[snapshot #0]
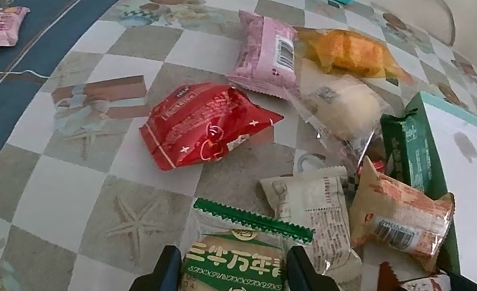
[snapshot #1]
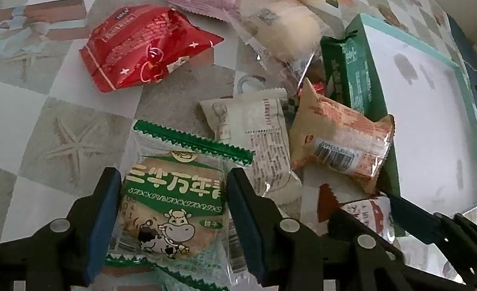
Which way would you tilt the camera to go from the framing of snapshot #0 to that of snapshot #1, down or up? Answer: down
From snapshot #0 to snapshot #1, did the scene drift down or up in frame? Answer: up
